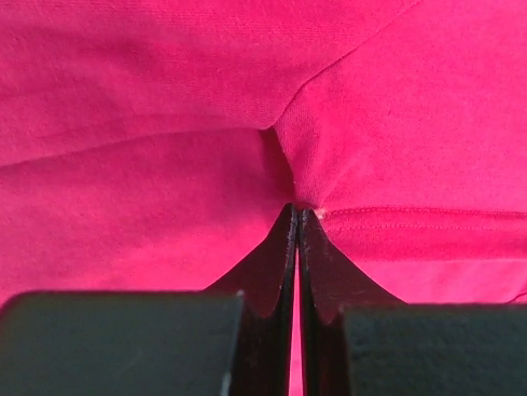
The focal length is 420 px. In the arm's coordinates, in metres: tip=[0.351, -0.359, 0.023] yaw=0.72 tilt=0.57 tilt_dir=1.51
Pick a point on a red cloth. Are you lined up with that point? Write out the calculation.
Red cloth: at (412, 68)
Where the gripper would land: (293, 211)
Offset right in the picture ≈ 0.043 m
Offset up in the picture ≈ 0.049 m
Picture right, in the arm's axes = (cos(yaw), sin(yaw)) = (cos(0.72), sin(0.72)) = (0.752, 0.659)
Picture up, in the arm's axes = (-sin(yaw), cos(yaw)) = (-0.659, 0.752)
Move = offset right × picture right + offset up × picture up = 0.043 × (0.752, 0.659) + 0.049 × (-0.659, 0.752) = (0.000, 0.065) m
New position = tip + move = (0.351, -0.359) + (0.000, 0.065) = (0.351, -0.294) m
Length of the move = √(0.000² + 0.065²) = 0.065 m
Lined up (within 0.02 m)? 0.065 ≥ 0.02, so no
